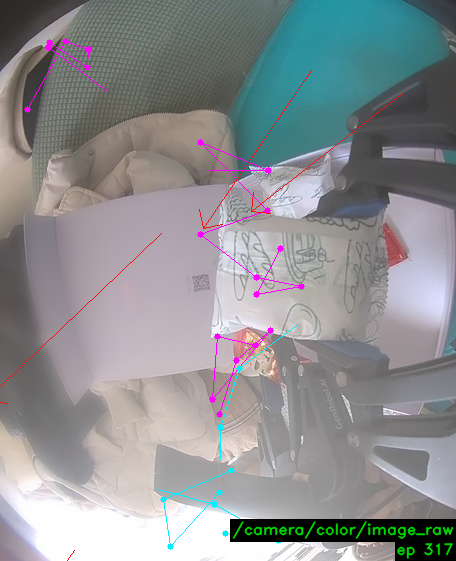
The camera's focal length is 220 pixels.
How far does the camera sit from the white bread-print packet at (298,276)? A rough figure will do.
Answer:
87 mm.
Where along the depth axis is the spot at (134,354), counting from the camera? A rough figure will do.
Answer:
230 mm.
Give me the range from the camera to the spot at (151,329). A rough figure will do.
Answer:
231 mm.
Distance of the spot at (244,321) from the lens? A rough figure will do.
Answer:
99 mm.
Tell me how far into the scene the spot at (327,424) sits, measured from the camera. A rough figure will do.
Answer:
79 mm.
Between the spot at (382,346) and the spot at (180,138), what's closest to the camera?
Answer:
The spot at (382,346).
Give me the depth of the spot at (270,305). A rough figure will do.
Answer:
92 mm.
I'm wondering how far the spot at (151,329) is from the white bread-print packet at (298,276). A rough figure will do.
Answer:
202 mm.
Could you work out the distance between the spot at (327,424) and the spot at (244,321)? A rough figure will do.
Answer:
65 mm.
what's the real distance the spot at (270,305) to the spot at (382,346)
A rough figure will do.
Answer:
174 mm.
